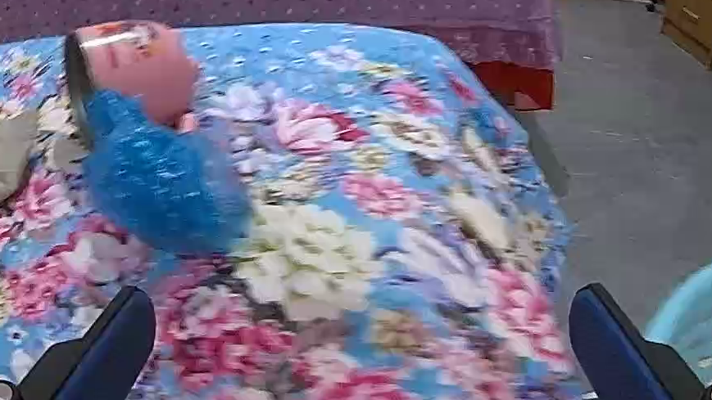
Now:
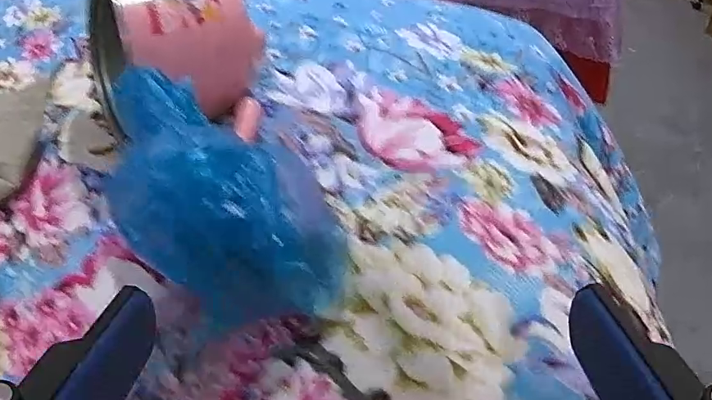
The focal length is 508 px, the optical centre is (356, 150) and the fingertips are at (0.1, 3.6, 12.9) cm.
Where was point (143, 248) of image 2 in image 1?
[111, 221]
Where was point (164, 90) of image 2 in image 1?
[121, 105]
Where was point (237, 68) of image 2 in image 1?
[179, 91]
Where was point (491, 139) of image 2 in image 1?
[377, 128]
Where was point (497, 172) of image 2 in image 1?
[378, 151]
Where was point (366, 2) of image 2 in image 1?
[289, 32]
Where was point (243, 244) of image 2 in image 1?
[179, 208]
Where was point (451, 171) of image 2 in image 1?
[341, 153]
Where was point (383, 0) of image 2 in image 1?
[303, 29]
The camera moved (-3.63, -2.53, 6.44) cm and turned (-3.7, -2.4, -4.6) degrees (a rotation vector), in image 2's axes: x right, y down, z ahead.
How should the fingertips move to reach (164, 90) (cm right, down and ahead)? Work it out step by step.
Same point in image 1: (121, 105)
Lens distortion: too large to triangulate
Depth by eye ≈ 16.1 cm
Right of the camera ≈ -6.4 cm
Down from the camera ≈ -2.0 cm
From the fingertips = (right, down, depth) − fingertips = (-6.4, -2.0, 16.1) − (0.1, 3.6, 12.9) = (-6.5, -5.6, 3.2) cm
Between the fingers? no
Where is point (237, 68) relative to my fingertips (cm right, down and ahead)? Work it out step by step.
Same point in image 1: (179, 91)
Lens distortion: too large to triangulate
Depth by eye ≈ 22.6 cm
Right of the camera ≈ -5.5 cm
Down from the camera ≈ -3.8 cm
From the fingertips = (right, down, depth) − fingertips = (-5.5, -3.8, 22.6) − (0.1, 3.6, 12.9) = (-5.6, -7.4, 9.7) cm
Between the fingers? no
